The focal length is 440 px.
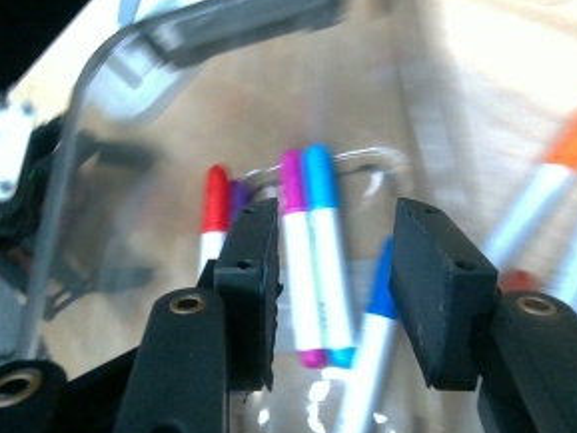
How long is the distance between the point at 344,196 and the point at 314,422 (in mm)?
135

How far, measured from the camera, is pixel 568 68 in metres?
0.253

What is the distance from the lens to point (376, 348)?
223 mm

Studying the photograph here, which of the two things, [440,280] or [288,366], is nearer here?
[440,280]

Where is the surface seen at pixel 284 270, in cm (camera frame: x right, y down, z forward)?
(-0.3, 3.4, 27.3)

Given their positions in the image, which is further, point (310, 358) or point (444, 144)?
point (444, 144)

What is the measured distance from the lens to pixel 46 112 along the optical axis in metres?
0.429

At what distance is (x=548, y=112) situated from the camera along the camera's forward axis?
0.249m

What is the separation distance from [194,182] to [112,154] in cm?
9.2

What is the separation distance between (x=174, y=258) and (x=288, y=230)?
97 mm

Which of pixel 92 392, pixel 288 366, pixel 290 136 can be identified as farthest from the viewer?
pixel 290 136

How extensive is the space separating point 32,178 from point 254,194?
5.76 inches

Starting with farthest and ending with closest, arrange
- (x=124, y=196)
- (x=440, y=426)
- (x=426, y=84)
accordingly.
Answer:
1. (x=124, y=196)
2. (x=426, y=84)
3. (x=440, y=426)

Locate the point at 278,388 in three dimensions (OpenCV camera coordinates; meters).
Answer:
(-0.006, 0.100, 0.253)

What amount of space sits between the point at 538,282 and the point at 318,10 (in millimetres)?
173

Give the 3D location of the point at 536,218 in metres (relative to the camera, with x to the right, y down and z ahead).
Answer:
(0.129, 0.001, 0.224)

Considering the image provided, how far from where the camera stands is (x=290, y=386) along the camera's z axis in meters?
0.251

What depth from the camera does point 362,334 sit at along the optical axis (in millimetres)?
229

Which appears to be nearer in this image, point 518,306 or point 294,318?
point 518,306

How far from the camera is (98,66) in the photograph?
0.211m

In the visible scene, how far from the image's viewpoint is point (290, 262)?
257 millimetres

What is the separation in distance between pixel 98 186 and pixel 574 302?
342 mm

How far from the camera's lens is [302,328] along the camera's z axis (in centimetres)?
24.2
